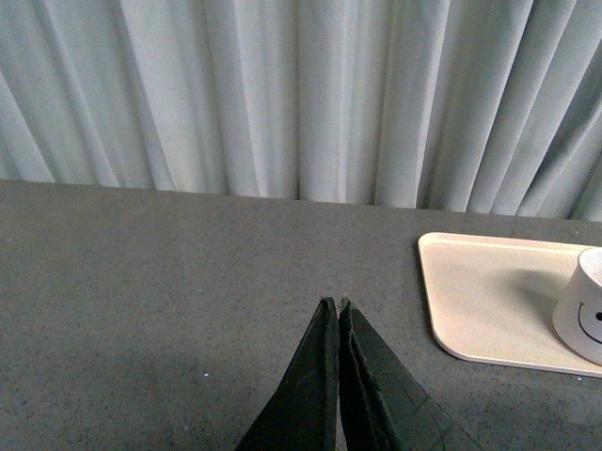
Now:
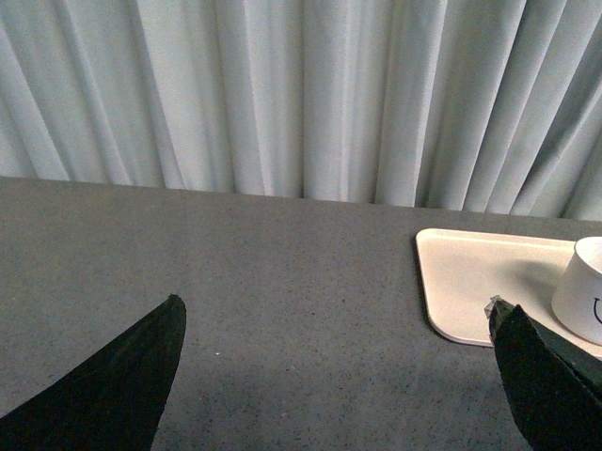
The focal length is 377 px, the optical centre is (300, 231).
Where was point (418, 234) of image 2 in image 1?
[420, 239]
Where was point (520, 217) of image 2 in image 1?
[527, 219]
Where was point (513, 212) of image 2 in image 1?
[519, 214]
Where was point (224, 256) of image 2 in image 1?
[215, 265]
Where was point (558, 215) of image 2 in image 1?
[566, 216]
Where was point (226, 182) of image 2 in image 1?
[218, 182]
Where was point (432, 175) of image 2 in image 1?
[434, 175]
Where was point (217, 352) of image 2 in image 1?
[206, 373]
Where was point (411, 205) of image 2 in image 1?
[412, 206]
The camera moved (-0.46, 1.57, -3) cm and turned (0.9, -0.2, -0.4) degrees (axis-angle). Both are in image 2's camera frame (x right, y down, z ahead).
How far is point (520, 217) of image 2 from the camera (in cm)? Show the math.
In image 1: (527, 219)
Lens distortion: small
Corrected for the turn = (527, 219) rotated by (-0.9, 0.2, 0.4) degrees = (529, 226)
Parallax in x = 529 - 520 = 9 px, too small to triangulate
Estimated depth ~ 64.5 cm
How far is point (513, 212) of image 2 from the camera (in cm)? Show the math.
In image 1: (519, 214)
Lens distortion: small
Corrected for the turn = (519, 214) rotated by (-0.9, 0.2, 0.4) degrees = (521, 221)
Parallax in y = 221 - 212 = 9 px, too small to triangulate
Estimated depth ~ 65.7 cm
